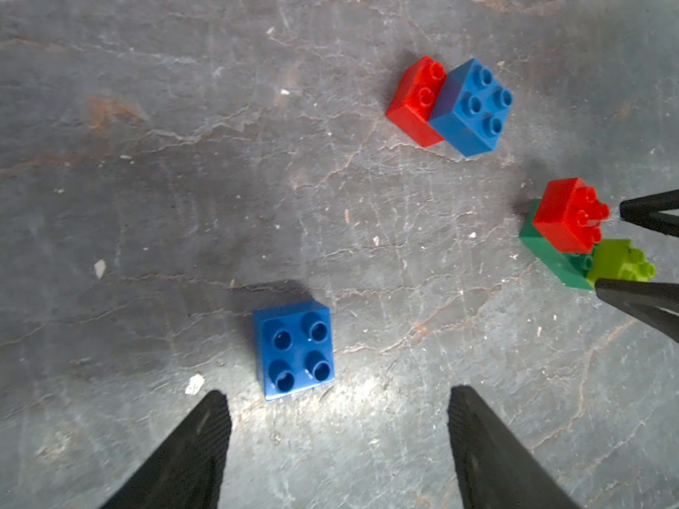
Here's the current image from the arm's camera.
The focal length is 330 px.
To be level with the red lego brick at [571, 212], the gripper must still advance 12cm.
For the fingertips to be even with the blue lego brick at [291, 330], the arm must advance 4cm.
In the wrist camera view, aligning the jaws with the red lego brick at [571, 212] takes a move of 14cm right and 0cm up.
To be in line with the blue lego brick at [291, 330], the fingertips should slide 2cm left.
